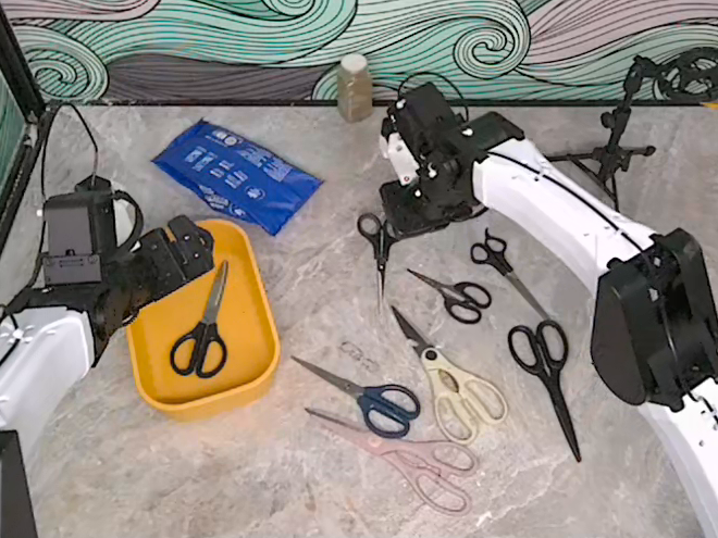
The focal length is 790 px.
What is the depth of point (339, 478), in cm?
86.9
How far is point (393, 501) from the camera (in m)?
0.851
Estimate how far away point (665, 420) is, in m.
0.641
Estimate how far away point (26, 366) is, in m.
0.545
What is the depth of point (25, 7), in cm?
115.1
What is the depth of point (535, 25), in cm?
117.8
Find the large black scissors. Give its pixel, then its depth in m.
(541, 350), 0.968 m
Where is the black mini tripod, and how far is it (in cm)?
(698, 76), 93.2 cm
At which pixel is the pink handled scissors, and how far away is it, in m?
(435, 467), 0.871 m
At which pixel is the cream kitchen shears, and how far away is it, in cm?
(460, 398), 92.0 cm
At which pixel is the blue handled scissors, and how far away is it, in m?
(387, 409), 0.911 m
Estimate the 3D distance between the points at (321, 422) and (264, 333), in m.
0.122
